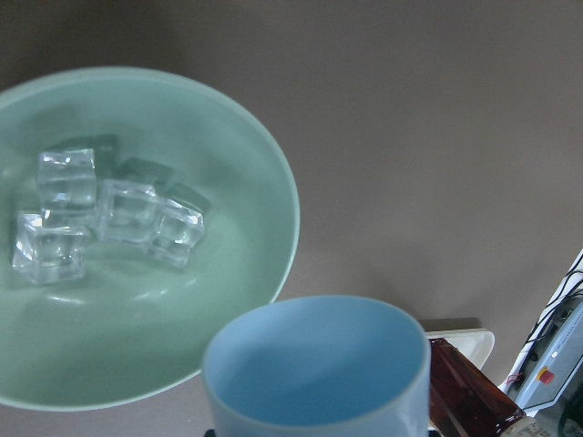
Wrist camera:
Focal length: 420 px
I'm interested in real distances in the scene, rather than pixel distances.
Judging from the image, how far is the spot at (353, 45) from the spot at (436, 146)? 0.103 metres
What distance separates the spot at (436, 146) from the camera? 0.289 metres
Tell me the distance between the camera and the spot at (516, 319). 0.495 metres
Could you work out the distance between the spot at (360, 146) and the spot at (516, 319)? 0.365 metres
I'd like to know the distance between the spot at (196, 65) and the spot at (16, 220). 0.100 metres
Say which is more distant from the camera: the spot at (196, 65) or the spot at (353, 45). the spot at (353, 45)
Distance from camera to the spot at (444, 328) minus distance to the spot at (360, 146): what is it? 0.160 metres
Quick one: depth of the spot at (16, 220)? 0.176 metres
